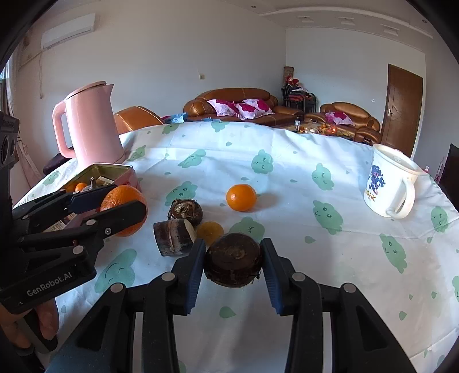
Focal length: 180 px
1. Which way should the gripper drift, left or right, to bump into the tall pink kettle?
Left
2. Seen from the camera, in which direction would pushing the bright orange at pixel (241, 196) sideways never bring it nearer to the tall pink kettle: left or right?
Right
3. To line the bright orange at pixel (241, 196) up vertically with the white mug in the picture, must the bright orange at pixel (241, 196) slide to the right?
Yes
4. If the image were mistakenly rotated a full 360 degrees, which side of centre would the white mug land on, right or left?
Right
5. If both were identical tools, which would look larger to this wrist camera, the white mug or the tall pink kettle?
The white mug
